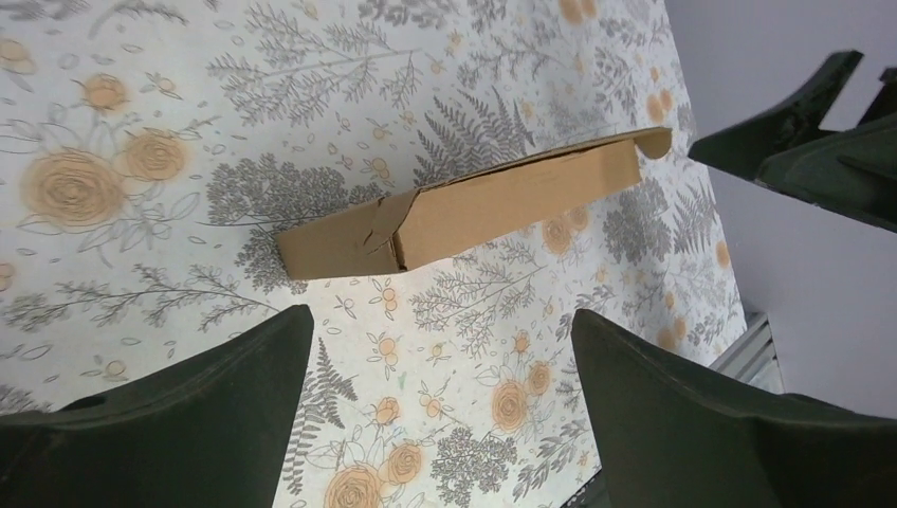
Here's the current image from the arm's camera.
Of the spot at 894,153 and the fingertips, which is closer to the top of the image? The spot at 894,153 is nearer the top of the image than the fingertips.
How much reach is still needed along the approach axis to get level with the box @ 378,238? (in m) The box @ 378,238: 0.038 meters.
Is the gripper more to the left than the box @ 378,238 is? no
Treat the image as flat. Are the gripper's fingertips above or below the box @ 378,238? In the image, the gripper's fingertips are below the box @ 378,238.
